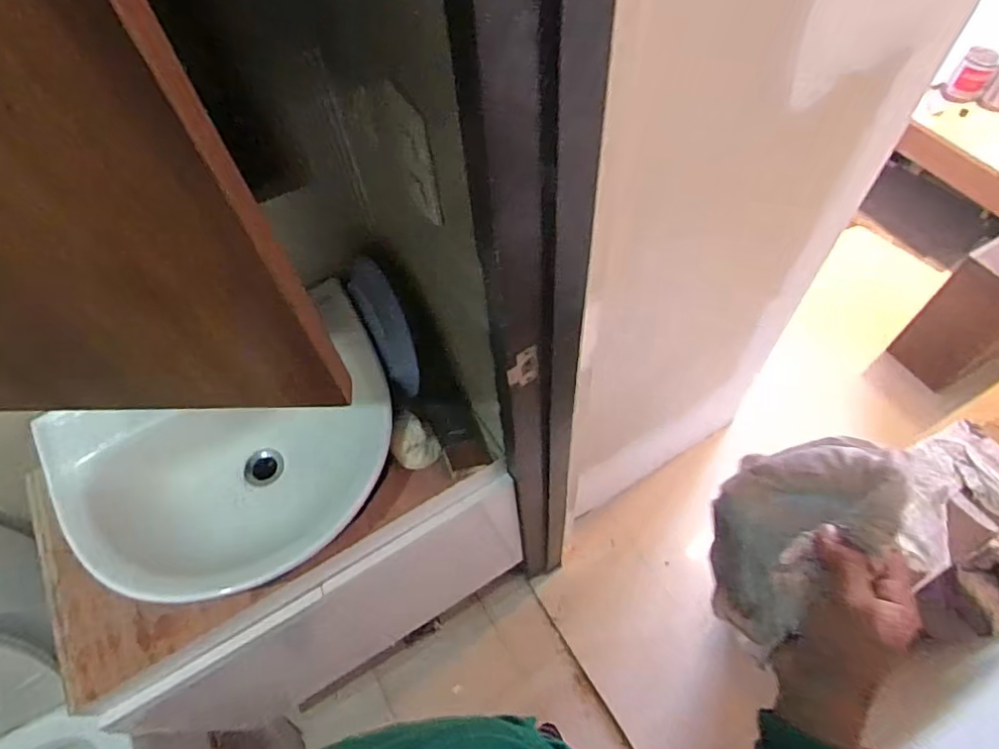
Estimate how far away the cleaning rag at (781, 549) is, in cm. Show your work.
Edge pixels: (715, 616), (897, 453)
Real span ≈ 19.8 cm
Span in pixels = √((897 - 715)² + (616 - 453)²) = 244 px
Focal length ≈ 580 px
Distance = focal length · real span / span in pixels = 580 · 19.8 / 244 = 47.1 cm
